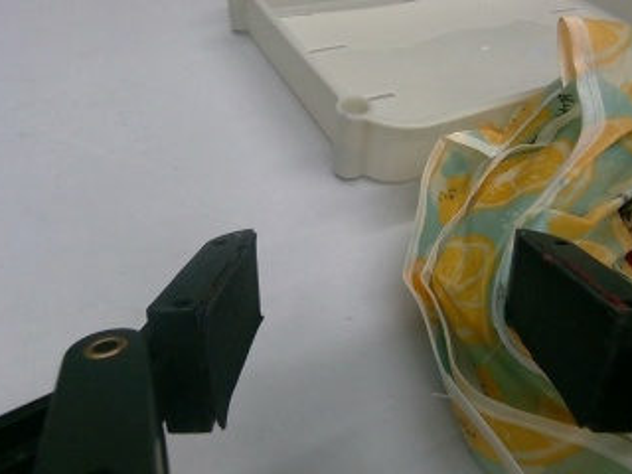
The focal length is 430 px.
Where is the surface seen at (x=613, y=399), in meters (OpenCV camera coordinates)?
(0.046, 0.025, 0.063)

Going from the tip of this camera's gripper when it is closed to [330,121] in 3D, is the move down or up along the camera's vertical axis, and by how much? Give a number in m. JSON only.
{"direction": "up", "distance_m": 0.067}

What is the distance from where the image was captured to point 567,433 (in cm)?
9.1

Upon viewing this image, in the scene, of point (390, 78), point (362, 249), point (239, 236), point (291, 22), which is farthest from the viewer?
point (291, 22)

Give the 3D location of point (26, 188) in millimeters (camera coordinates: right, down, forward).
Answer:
(-132, -22, 204)

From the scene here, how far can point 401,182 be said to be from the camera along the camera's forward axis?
0.712 feet

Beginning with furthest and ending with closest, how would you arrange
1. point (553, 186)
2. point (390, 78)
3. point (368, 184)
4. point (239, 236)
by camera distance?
point (390, 78) > point (368, 184) > point (553, 186) > point (239, 236)

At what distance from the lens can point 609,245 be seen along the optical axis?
6.61 inches

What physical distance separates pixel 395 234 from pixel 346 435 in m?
0.091

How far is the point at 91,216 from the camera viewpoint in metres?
0.196

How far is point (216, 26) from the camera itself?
0.313m

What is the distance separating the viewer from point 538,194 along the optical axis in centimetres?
14.0

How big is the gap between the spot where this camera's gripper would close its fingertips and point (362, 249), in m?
0.076

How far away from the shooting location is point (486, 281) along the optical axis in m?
0.127

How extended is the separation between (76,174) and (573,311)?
8.52 inches

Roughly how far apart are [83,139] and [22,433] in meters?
0.201

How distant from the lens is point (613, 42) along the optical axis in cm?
16.9

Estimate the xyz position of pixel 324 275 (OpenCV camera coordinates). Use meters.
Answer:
(0.004, 0.016, 0.180)

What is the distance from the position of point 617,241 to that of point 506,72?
0.166 meters

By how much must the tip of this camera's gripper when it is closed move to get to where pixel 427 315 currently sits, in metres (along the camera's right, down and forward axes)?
(0.021, 0.019, 0.031)

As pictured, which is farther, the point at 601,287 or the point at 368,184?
the point at 368,184

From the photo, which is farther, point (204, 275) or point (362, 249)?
point (362, 249)

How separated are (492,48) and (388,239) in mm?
213

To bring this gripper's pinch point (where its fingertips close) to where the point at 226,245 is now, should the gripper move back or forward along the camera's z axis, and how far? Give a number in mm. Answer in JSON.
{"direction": "back", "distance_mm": 28}

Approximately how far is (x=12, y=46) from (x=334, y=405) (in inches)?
11.75

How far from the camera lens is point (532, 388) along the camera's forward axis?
104 mm

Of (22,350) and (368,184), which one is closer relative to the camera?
(22,350)
